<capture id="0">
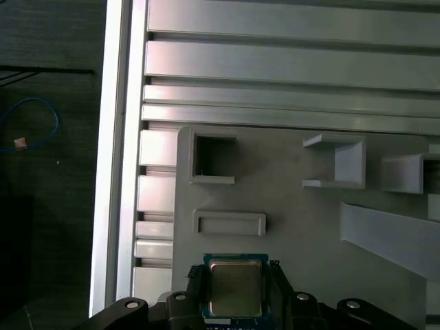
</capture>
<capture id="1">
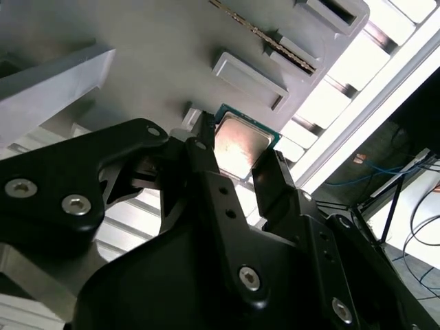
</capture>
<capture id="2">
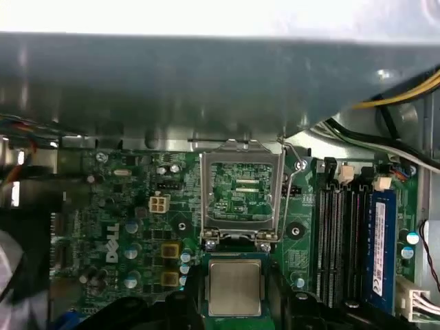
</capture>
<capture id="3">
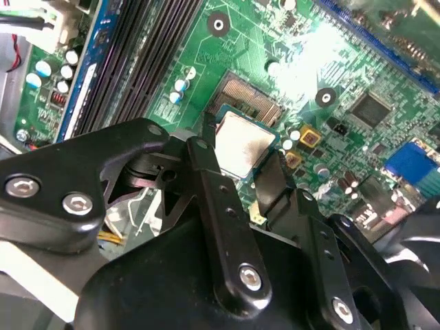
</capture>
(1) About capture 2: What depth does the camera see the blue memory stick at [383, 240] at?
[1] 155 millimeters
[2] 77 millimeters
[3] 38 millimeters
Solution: [1]
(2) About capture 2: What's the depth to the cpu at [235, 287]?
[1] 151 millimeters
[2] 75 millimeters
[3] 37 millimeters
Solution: [1]
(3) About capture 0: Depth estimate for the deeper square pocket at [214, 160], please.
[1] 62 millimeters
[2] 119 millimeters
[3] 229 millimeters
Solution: [3]
